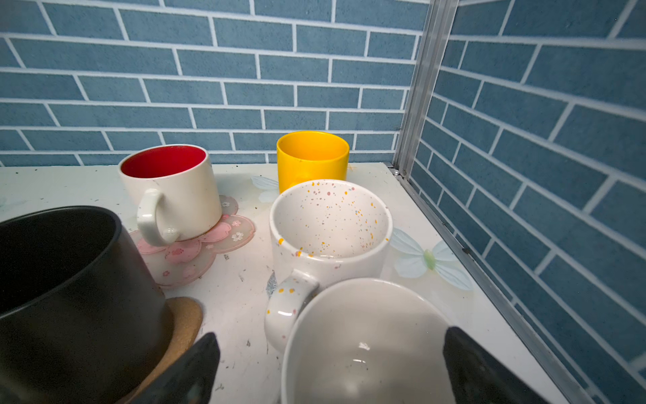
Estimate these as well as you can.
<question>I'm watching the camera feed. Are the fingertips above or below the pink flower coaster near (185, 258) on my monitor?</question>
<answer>below</answer>
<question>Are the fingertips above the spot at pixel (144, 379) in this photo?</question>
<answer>yes</answer>
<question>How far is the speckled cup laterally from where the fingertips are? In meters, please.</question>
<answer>0.003 m right</answer>
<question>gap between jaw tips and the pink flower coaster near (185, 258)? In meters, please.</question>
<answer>0.222 m</answer>
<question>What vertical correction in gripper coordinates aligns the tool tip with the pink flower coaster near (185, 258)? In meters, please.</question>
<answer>0.071 m down</answer>
